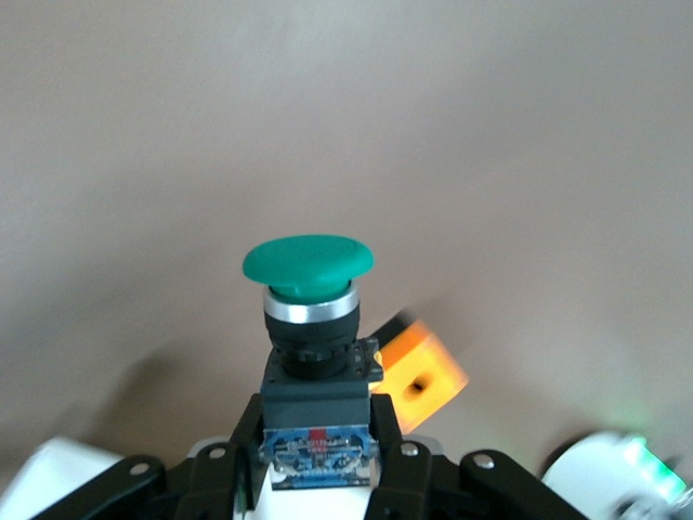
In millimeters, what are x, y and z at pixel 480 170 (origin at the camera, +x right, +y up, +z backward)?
(131, 91, -417)

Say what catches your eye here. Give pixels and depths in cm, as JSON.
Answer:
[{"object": "button", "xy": [308, 314], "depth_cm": 12.2}]

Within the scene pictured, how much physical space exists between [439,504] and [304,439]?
45 mm

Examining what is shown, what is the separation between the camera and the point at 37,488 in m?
0.311

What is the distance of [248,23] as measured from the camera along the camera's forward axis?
1.064 feet

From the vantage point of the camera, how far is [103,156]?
1.078 feet

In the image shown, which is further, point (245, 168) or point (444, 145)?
point (444, 145)

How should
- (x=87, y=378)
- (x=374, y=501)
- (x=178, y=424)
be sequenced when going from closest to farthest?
(x=374, y=501), (x=87, y=378), (x=178, y=424)

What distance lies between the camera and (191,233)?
0.365 meters

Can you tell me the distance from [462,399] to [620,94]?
0.379m

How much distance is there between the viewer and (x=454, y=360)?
1.600ft

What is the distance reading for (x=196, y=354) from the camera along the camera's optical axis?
0.402 metres

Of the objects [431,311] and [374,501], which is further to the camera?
[431,311]

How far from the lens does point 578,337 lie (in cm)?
52.9

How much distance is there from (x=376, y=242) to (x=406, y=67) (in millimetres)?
160

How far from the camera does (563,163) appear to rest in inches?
17.29

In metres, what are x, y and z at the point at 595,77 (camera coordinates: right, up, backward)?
(0.247, 0.185, -0.417)

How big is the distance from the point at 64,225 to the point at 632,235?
59.3 cm
